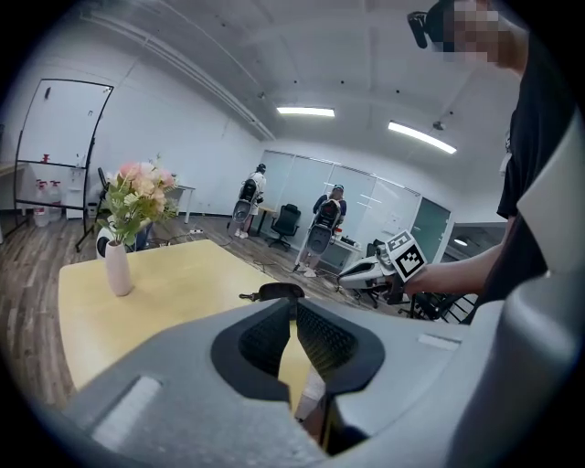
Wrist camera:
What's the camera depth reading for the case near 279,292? 46 centimeters.
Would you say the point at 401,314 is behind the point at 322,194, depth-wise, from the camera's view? No.
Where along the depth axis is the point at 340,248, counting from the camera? 322 centimeters.
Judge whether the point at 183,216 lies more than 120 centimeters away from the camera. Yes.
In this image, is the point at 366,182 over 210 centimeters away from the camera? Yes.
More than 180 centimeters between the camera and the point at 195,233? Yes.
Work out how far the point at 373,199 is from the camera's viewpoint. 300 centimeters.
